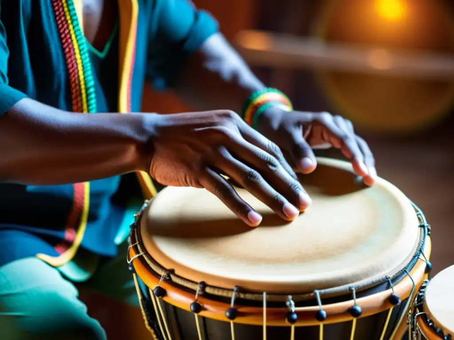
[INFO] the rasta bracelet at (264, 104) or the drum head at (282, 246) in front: The drum head
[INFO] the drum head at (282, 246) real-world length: 318 mm
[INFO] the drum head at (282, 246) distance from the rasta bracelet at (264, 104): 354 mm
